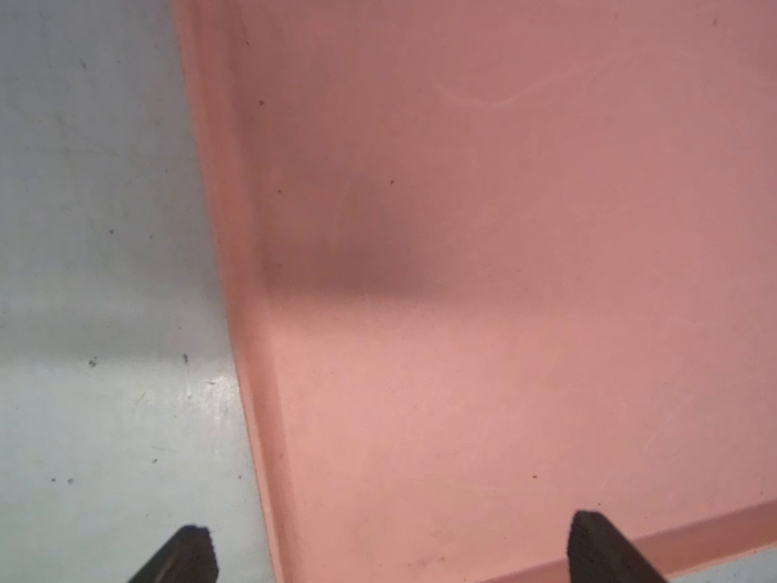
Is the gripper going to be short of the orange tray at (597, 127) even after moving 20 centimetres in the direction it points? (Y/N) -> N
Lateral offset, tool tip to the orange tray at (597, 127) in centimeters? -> right by 7.1 centimetres
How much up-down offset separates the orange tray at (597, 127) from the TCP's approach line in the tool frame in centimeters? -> up by 6.5 centimetres
